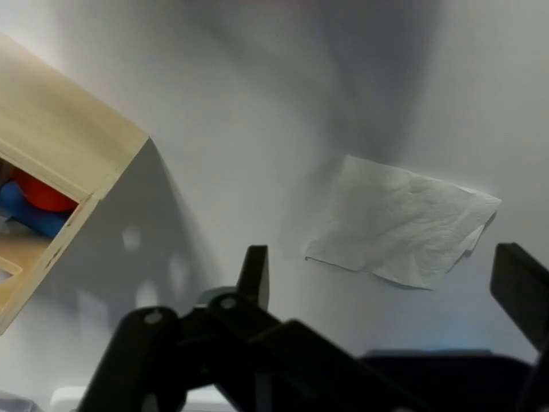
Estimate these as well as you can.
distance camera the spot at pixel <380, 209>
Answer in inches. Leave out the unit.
17.4
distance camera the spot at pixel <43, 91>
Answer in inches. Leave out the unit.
13.0
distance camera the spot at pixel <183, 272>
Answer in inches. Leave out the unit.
18.5
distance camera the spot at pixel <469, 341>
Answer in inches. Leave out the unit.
21.4
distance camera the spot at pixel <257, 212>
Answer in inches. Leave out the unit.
17.2
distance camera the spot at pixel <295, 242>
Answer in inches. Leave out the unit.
18.0
